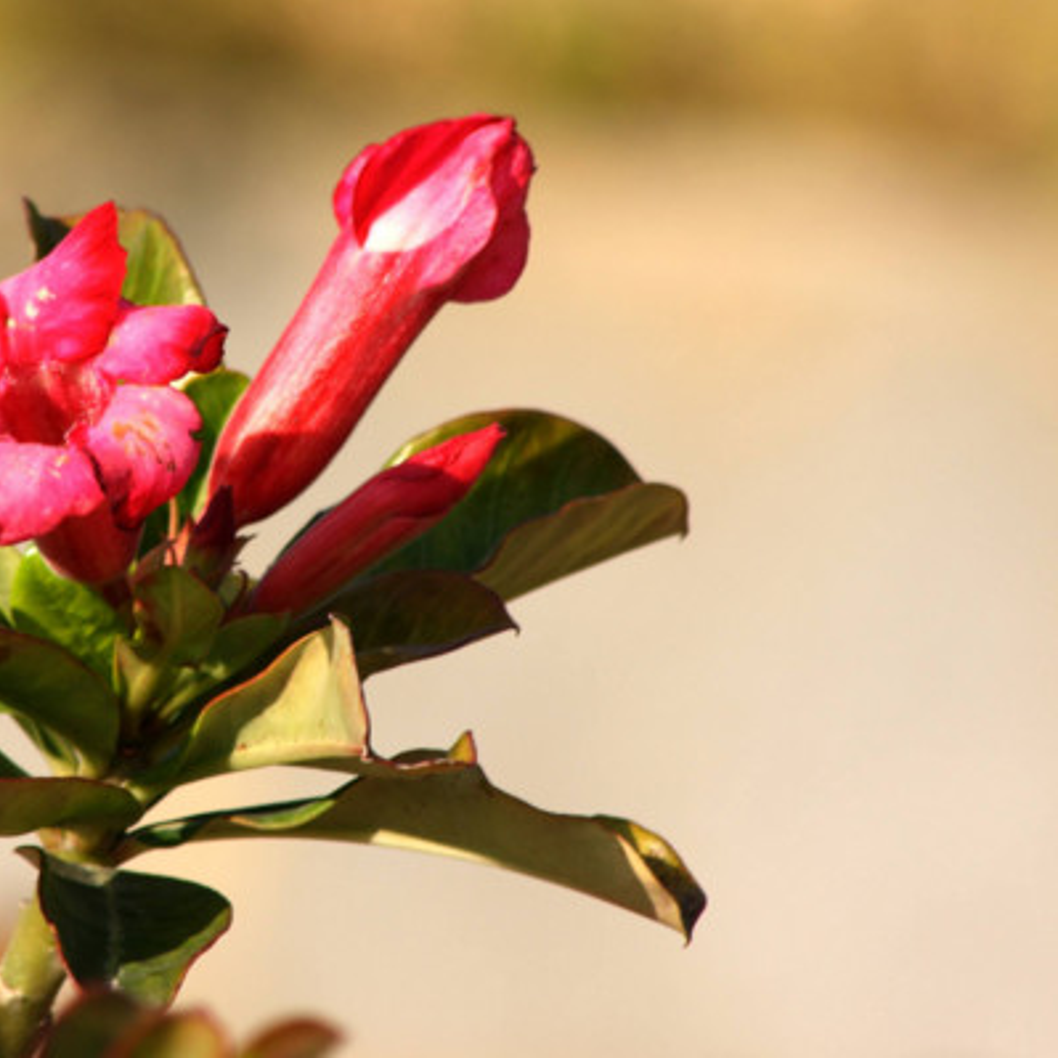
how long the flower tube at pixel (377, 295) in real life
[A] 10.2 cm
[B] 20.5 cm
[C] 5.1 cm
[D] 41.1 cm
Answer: C
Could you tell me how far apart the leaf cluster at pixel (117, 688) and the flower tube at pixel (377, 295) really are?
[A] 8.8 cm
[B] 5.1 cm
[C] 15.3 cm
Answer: B
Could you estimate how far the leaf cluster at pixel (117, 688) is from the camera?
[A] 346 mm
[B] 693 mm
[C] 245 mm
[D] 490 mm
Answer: A
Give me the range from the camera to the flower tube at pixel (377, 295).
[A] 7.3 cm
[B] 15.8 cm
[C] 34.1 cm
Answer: C
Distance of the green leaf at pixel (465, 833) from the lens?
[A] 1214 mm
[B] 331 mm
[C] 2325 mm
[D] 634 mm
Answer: B
